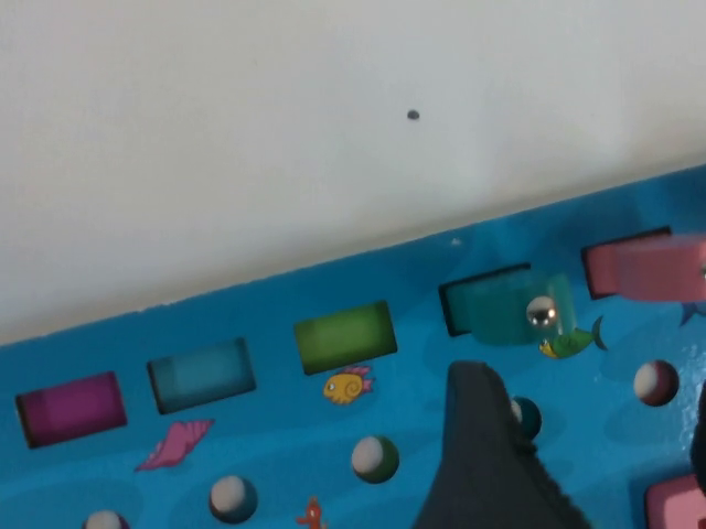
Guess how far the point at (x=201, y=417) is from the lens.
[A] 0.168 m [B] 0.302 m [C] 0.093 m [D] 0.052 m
A

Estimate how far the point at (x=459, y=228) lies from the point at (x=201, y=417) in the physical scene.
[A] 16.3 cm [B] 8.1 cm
B

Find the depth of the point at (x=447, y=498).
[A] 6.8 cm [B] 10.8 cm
A

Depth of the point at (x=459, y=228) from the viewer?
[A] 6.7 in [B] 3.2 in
A

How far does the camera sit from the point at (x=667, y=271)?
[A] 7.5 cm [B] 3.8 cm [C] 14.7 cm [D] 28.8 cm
C

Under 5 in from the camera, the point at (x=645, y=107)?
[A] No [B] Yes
A

